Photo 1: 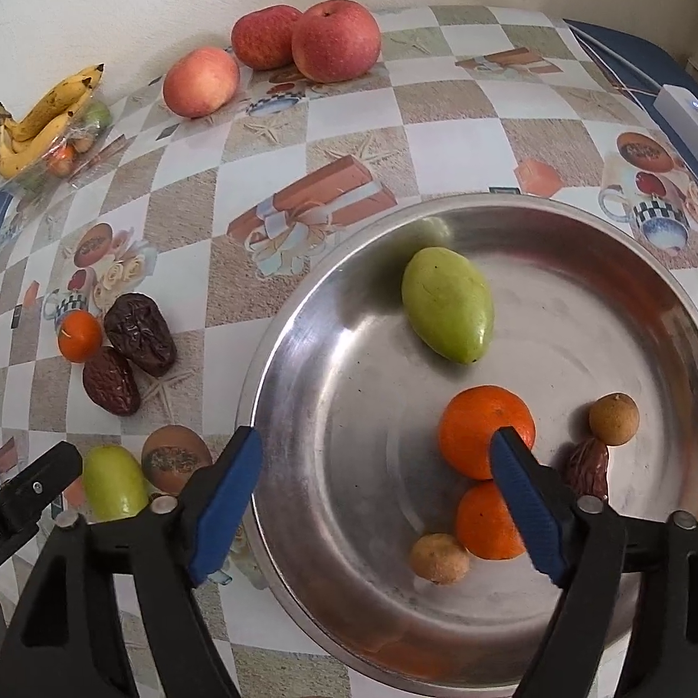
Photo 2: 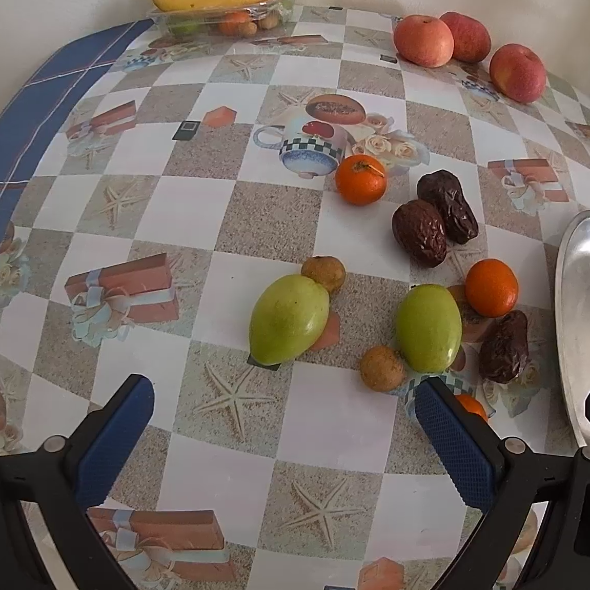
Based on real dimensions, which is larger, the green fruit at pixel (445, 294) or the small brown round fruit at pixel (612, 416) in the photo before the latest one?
the green fruit
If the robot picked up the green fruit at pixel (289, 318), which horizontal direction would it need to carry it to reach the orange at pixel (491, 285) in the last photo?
right
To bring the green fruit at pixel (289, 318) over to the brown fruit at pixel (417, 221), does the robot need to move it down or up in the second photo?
up
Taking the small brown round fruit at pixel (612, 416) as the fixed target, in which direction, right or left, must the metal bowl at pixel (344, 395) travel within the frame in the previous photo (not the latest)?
right
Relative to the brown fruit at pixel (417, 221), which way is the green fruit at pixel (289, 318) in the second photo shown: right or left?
left
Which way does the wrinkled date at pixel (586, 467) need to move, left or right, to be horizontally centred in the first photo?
left
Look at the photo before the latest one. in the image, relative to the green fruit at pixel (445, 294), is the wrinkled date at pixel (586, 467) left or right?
right
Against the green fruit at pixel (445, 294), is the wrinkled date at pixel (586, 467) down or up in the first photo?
down
